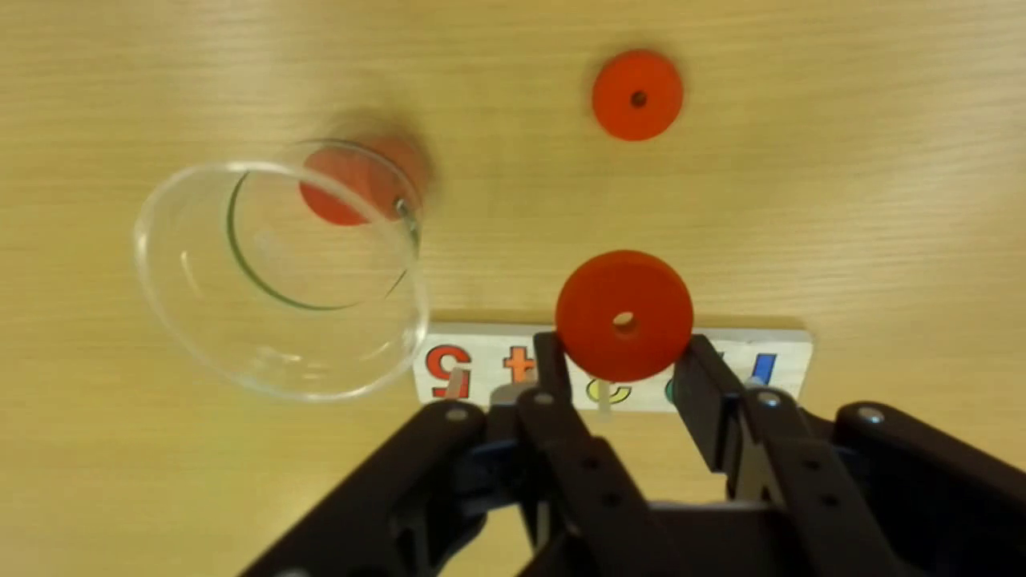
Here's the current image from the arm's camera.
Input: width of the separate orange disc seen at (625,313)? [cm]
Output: About 3.5 centimeters.
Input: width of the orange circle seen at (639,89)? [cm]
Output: About 3.7 centimeters.
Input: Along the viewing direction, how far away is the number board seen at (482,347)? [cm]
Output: About 32.9 centimeters.
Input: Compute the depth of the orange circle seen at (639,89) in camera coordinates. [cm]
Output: About 24.2 centimeters.
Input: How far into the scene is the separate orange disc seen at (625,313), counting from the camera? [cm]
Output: About 15.9 centimeters.
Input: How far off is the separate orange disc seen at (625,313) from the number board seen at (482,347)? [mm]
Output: About 178 millimeters.
